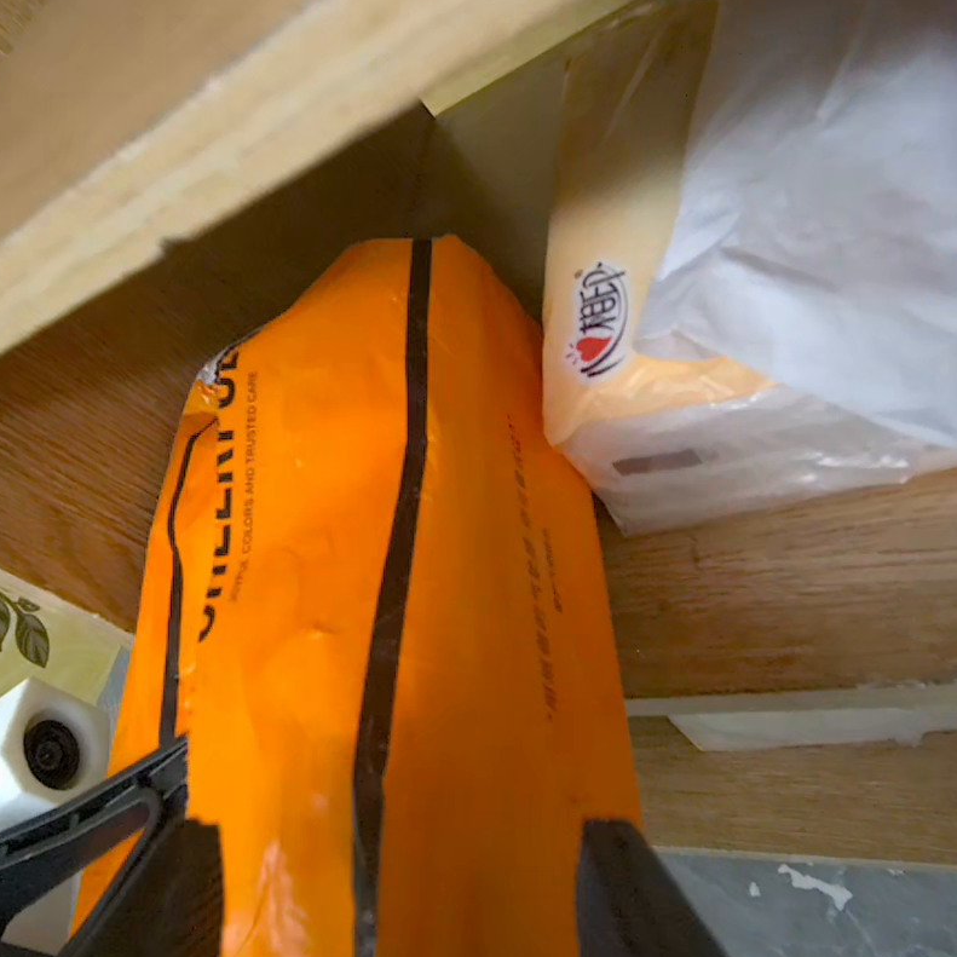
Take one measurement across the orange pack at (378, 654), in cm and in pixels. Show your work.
True size ≈ 9.7 cm
Opposite edges: (140, 616), (620, 693)
Size in pixels = √((620 - 140)² + (693 - 616)²) = 486 px
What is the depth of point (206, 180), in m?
0.081
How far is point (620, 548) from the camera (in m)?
0.203
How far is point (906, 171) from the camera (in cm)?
13.3
